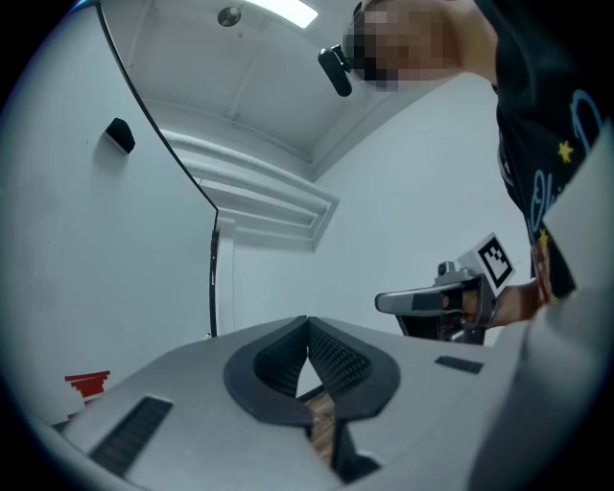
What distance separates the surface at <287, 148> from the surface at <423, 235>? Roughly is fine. 2147 mm
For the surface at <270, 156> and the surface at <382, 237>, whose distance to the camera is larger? the surface at <270, 156>
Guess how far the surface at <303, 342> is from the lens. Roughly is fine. 95 mm
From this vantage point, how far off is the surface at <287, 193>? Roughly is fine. 1358 mm
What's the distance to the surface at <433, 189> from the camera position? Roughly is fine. 812 mm
